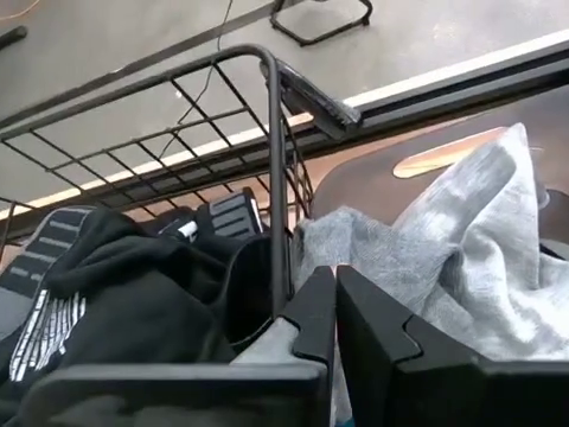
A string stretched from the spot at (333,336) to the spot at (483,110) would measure 0.226 metres.
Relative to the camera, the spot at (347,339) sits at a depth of 0.085 metres.
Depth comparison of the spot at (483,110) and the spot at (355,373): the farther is the spot at (483,110).
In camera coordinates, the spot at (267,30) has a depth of 1.655 metres.
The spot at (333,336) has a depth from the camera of 0.068 metres.
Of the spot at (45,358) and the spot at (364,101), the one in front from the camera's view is the spot at (45,358).
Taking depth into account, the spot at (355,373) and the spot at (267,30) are 1.777 metres apart.
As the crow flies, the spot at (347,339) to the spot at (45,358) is 0.112 metres.
